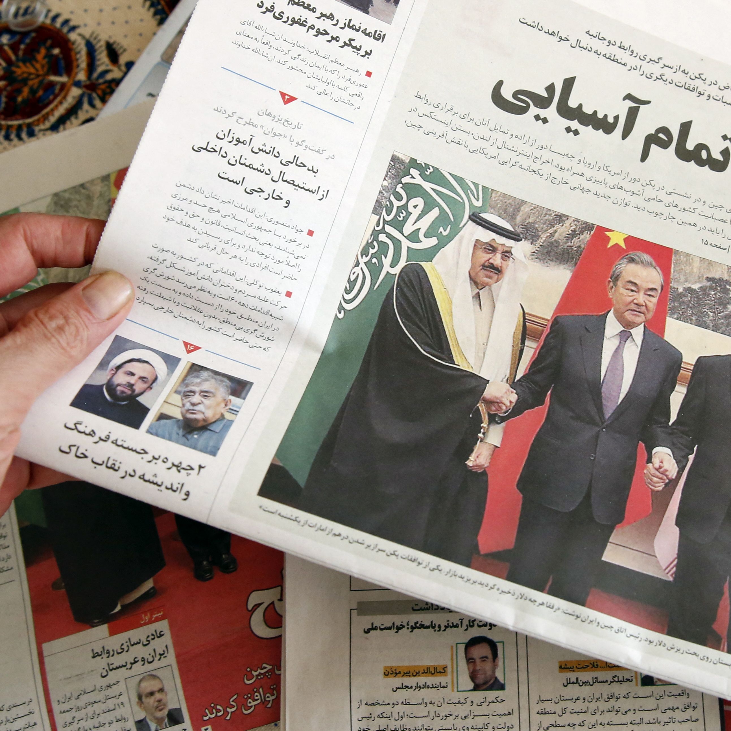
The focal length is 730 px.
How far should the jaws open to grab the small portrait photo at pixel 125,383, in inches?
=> Best guess: 1 inch.
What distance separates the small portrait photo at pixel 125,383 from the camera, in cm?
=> It's roughly 28 centimetres from the lens.
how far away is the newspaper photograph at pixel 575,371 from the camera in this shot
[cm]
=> I'd say 29 centimetres.
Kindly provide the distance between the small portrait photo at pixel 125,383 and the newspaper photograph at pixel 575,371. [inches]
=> The distance is about 7 inches.
